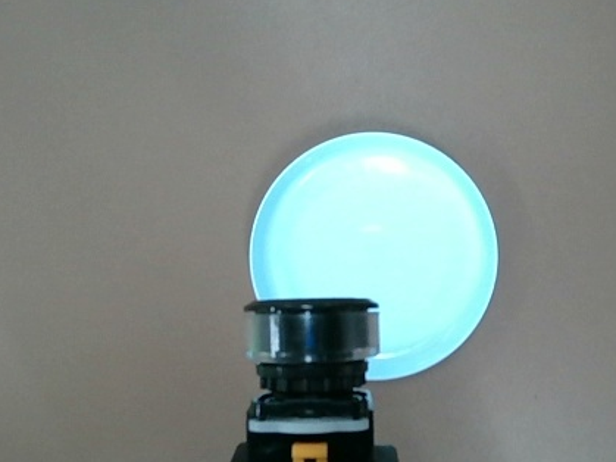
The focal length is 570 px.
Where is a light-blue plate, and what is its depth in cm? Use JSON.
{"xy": [374, 217], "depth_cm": 43.5}
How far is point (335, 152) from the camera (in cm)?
42.3
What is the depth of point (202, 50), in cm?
42.9
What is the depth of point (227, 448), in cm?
46.8
